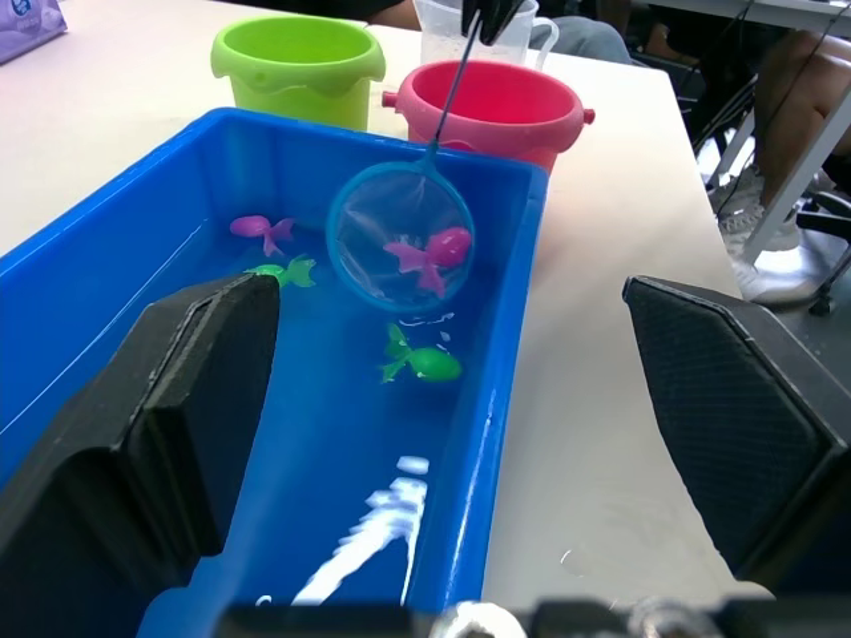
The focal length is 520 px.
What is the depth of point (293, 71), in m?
0.31
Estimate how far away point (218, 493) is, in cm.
6.8
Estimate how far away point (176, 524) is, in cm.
6.3
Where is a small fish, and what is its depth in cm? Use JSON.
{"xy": [432, 364], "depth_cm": 24.9}
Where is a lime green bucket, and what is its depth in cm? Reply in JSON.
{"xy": [302, 67], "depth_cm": 31.0}
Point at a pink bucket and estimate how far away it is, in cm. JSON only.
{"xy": [512, 112], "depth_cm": 36.0}
